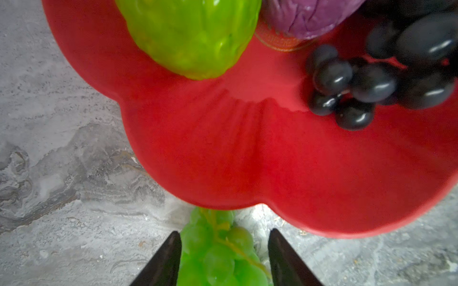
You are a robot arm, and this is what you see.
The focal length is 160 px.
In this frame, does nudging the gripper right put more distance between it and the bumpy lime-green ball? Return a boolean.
true

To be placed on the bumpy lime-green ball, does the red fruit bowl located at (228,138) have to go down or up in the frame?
up

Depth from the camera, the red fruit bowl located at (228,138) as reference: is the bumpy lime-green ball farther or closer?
closer

